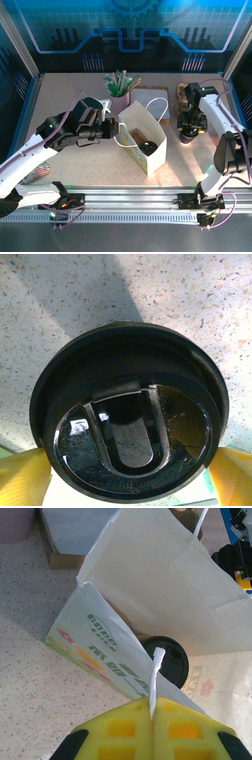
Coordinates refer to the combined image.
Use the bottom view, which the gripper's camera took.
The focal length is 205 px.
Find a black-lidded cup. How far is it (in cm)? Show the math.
Position in the image: (166, 662)
Edges: (155, 636), (185, 681)
Span in the image = √((185 - 155)² + (681 - 636)²) = 54 px
Real span ≈ 8.0 cm
Depth = focal length · real span / span in the image = 205 · 8.0 / 54 = 30.4 cm
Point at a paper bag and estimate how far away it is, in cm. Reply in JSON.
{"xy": [155, 576], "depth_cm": 24.8}
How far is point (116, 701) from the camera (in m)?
0.384
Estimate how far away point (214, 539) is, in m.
0.620
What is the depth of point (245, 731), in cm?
22.3
